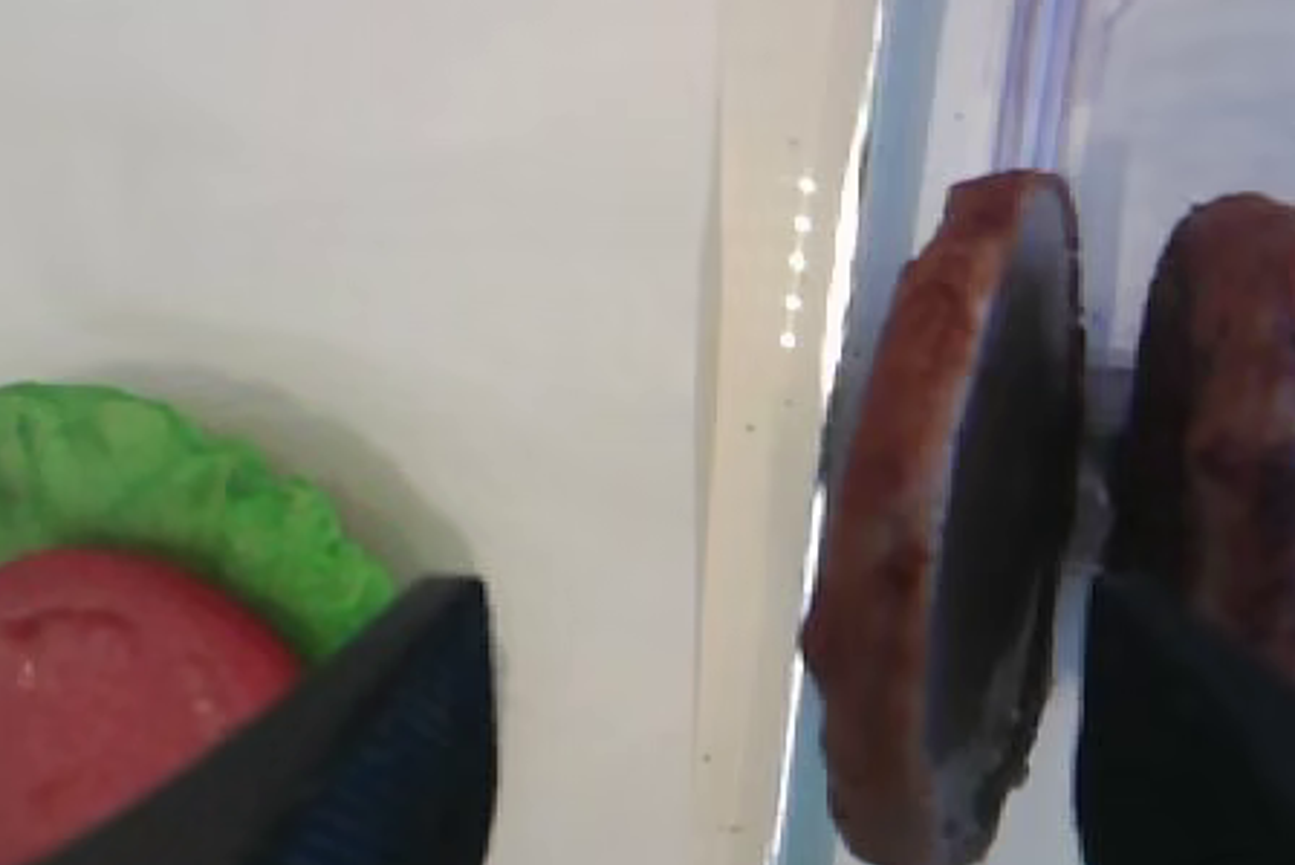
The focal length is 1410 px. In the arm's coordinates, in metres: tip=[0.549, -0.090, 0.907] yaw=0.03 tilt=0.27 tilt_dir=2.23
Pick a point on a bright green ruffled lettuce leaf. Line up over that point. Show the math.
Bright green ruffled lettuce leaf: pixel (24, 467)
Going straight down, the gripper lands at: (822, 579)
Offset right in the picture ≈ -0.145 m
Offset up in the picture ≈ -0.010 m, ignoring height (the point only appears above the landing spot because of the viewpoint)
Picture right, in the arm's axes = (cos(yaw), sin(yaw)) = (cos(0.03), sin(0.03)) = (1.000, 0.030)
Picture up, in the arm's axes = (-sin(yaw), cos(yaw)) = (-0.030, 1.000)
Move = offset right · picture right + offset up · picture up = -0.145 · (1.000, 0.030) + (-0.010) · (-0.030, 1.000) = (-0.145, -0.014) m
New position = tip + move = (0.549, -0.090) + (-0.145, -0.014) = (0.404, -0.104) m
Distance to move = √((-0.145)² + (-0.014)²) = 0.146 m
Lined up before moving (within 0.02 m)? 0.146 ≥ 0.02, so no
